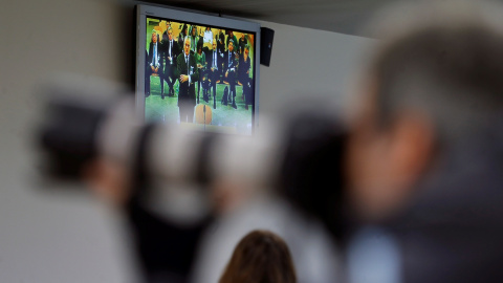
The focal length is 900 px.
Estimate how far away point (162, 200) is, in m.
2.24
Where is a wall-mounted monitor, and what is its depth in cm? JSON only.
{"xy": [197, 69], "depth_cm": 460.9}
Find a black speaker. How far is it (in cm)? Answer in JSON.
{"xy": [265, 45], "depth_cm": 497.6}
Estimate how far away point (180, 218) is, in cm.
228.5
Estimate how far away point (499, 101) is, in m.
1.99
